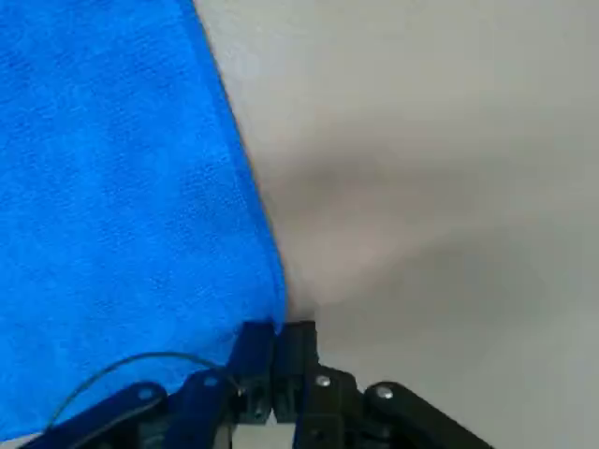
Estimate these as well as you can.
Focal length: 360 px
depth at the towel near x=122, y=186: 150 mm.
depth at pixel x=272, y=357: 122 mm.
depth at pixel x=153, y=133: 144 mm.
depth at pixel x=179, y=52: 136 mm.
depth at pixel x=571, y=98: 143 mm.
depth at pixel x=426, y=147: 148 mm.
